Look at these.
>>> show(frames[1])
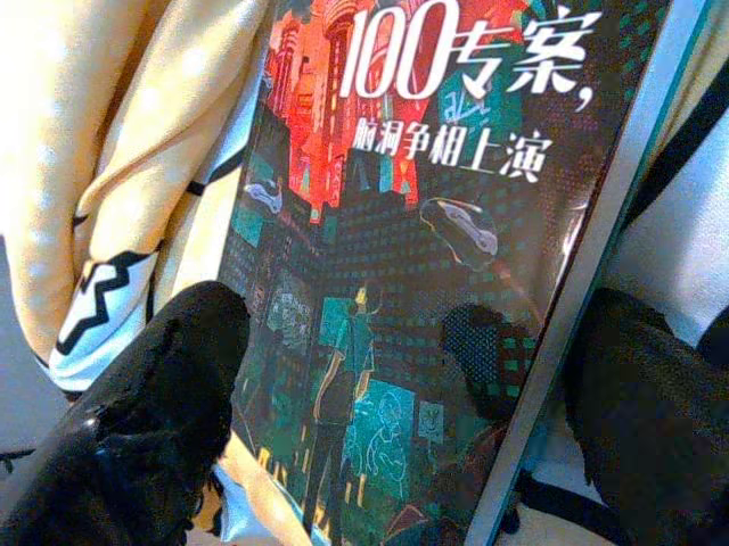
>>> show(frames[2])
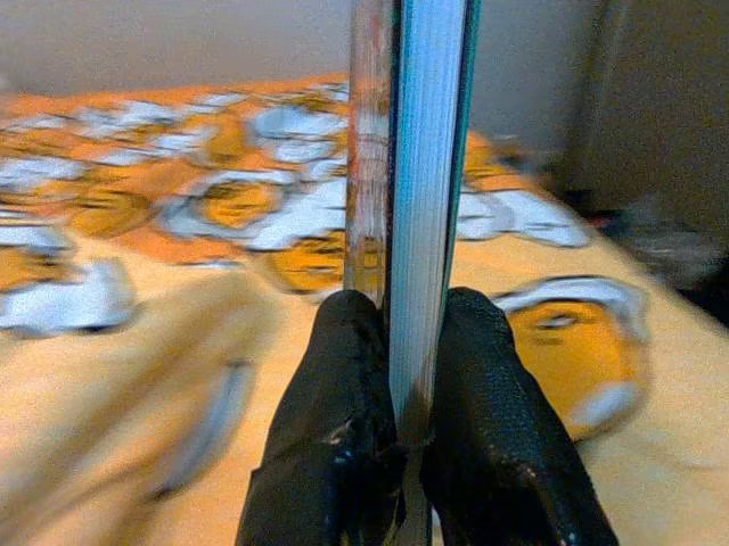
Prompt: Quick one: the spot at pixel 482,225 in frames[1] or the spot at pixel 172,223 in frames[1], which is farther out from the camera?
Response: spot at pixel 172,223 in frames[1]

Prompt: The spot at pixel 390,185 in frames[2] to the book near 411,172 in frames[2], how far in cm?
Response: 0.4

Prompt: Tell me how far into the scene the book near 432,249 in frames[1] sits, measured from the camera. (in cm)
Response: 10.1

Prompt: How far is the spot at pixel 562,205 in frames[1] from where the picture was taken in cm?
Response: 8.0

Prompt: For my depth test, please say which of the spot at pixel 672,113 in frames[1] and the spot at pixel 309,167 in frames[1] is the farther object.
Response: spot at pixel 309,167 in frames[1]

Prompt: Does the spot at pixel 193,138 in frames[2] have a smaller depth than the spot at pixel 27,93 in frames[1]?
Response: Nope

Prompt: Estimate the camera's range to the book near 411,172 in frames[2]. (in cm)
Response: 6.8

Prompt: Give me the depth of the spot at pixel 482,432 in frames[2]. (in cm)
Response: 6.0

